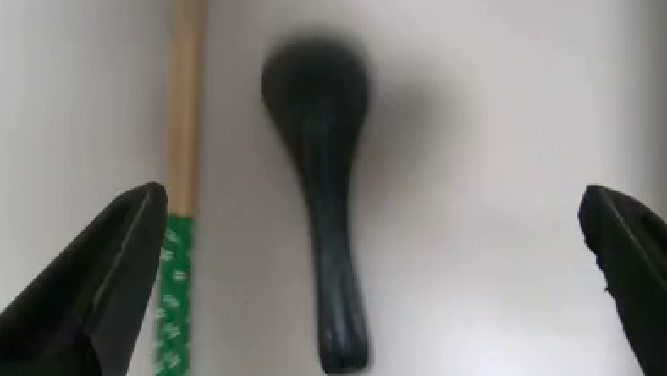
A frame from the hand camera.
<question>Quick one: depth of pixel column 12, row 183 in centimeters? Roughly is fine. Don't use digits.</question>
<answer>Twenty-three centimetres</answer>
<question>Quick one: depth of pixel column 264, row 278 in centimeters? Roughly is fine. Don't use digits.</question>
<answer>Twenty-three centimetres</answer>
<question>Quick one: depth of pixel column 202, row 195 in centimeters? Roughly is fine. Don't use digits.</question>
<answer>Twenty-three centimetres</answer>
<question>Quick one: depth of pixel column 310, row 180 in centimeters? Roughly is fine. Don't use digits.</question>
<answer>Twenty-three centimetres</answer>
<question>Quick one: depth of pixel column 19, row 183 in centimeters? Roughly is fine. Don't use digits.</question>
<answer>Twenty-three centimetres</answer>
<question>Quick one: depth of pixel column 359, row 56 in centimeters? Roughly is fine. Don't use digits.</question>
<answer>Twenty-four centimetres</answer>
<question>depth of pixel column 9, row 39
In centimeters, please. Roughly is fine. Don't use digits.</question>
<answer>Twenty-three centimetres</answer>
